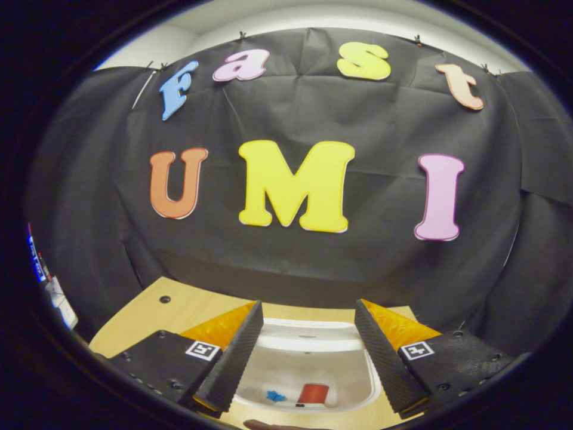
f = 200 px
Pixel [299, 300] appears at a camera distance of sixty-three centimetres.
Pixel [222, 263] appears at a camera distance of sixty-five centimetres.
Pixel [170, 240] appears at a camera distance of sixty-eight centimetres.
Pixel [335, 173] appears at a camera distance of fifty-one centimetres.
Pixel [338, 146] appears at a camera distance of fifty centimetres.
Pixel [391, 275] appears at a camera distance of fifty-three centimetres.
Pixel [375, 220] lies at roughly fifty-one centimetres from the camera.
